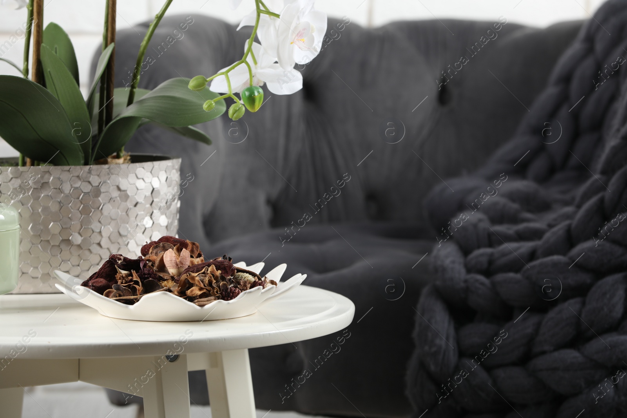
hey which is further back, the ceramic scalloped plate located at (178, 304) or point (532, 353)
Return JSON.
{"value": "point (532, 353)"}

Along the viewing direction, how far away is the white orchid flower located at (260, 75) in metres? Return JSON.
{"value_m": 0.951}

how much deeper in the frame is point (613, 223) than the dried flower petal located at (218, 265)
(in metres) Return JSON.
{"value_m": 0.336}

